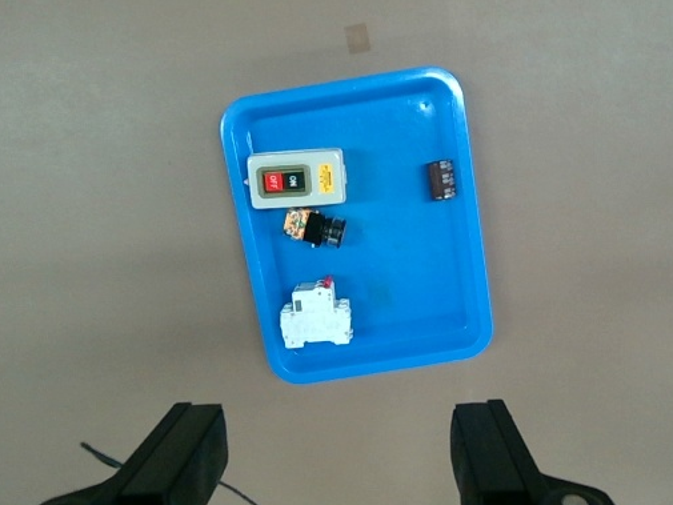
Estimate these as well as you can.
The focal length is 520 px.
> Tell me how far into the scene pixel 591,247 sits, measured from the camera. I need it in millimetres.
About 590 millimetres from the camera.
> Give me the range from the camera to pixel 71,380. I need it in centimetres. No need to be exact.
It's about 66 centimetres away.
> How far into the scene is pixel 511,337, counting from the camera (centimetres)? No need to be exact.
I'd say 62 centimetres.
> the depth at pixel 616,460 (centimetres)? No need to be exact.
The camera is 65 centimetres from pixel 616,460.
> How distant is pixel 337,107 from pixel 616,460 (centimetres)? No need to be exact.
Just about 57 centimetres.
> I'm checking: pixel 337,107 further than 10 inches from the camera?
Yes.
